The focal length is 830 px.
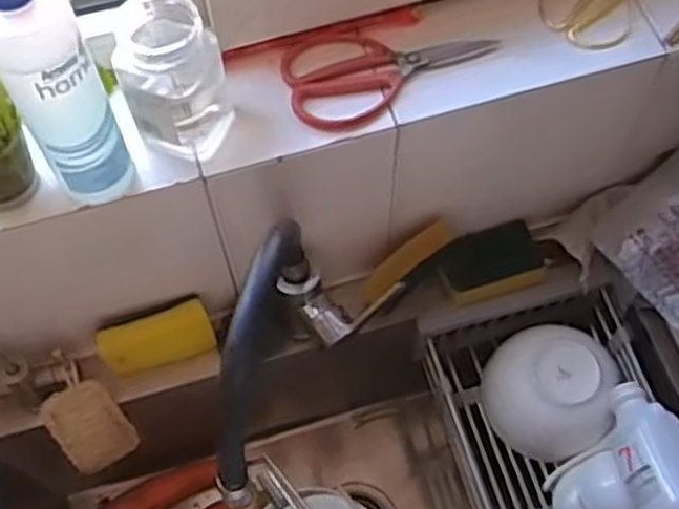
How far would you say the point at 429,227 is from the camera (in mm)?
861

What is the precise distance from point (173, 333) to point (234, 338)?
0.315 m

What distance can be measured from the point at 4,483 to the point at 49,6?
63.2 centimetres

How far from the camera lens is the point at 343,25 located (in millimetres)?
767

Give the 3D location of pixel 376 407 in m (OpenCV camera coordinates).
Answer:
(0.052, 0.214, 1.128)

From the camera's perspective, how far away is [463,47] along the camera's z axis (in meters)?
0.756

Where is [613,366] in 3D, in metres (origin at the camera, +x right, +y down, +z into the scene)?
(0.307, 0.127, 0.913)

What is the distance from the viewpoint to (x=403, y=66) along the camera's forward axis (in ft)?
2.419

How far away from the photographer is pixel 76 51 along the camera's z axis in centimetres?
57.4

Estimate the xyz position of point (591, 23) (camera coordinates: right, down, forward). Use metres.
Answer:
(0.228, -0.205, 0.770)

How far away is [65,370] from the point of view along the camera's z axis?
812 mm

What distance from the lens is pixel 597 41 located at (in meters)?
0.765

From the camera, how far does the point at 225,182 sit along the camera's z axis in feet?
2.525

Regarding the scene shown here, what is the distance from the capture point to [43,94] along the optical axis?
56.9 cm
